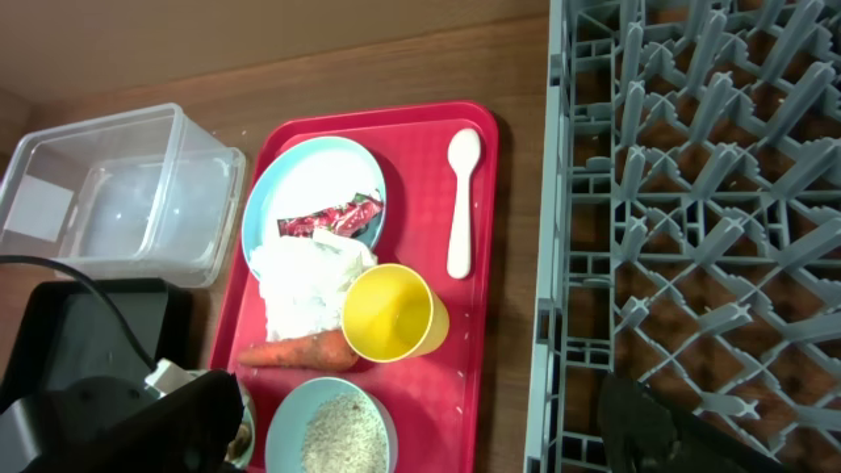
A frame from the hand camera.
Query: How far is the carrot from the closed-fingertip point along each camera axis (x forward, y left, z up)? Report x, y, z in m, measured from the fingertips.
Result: 0.294, 0.085, -0.072
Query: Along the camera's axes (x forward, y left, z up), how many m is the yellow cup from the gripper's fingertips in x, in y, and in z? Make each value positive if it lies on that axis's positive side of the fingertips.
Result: 0.300, 0.018, -0.044
